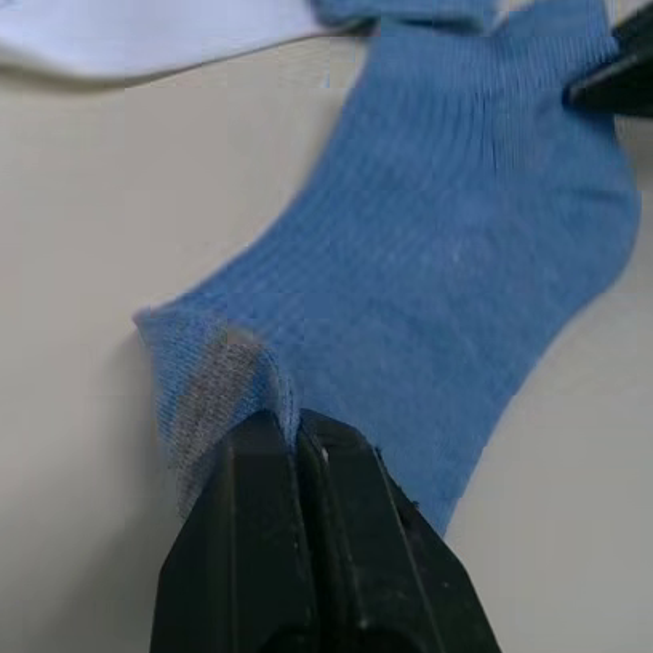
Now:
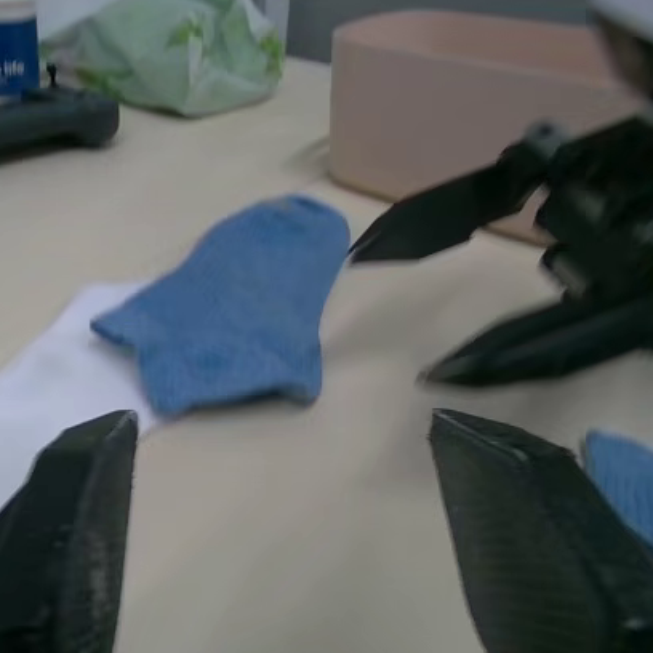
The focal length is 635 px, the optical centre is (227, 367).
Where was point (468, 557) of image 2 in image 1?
on the gripper
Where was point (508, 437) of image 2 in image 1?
on the gripper
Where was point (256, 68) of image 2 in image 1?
out of view
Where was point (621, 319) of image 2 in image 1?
out of view
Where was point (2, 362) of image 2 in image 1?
out of view
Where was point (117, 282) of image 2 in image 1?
out of view
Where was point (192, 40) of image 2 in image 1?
out of view
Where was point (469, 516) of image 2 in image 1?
on the gripper
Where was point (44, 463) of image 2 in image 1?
on the gripper
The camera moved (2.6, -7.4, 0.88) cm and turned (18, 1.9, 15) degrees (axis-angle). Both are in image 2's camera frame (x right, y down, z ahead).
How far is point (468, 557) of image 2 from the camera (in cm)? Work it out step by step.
Match in image 1: it moves with the camera, so can't triangulate
Estimated depth ≈ 8.6 cm
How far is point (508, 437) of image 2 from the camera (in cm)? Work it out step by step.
Match in image 1: it moves with the camera, so can't triangulate
Estimated depth ≈ 8.2 cm
